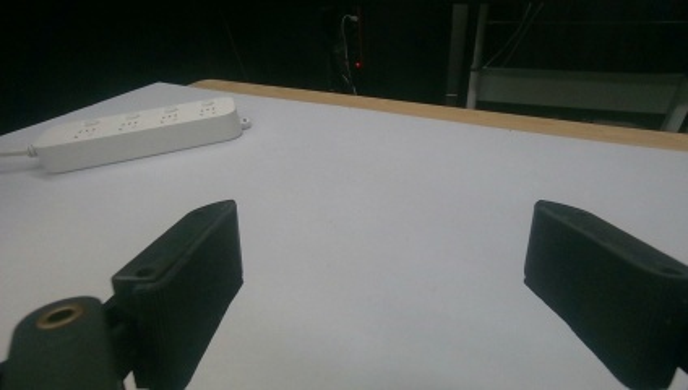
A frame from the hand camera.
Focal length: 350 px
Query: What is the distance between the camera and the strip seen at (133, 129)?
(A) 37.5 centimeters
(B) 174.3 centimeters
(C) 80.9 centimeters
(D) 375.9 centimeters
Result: A
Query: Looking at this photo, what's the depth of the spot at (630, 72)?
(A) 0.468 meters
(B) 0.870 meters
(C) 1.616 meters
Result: C
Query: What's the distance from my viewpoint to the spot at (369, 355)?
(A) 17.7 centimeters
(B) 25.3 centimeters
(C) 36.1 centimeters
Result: A
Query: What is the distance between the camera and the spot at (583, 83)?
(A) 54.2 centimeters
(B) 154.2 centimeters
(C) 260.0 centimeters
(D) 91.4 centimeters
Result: B
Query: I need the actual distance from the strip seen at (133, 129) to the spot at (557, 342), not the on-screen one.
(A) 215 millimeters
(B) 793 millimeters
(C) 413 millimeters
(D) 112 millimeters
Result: C
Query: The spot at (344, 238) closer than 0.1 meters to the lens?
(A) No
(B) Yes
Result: A
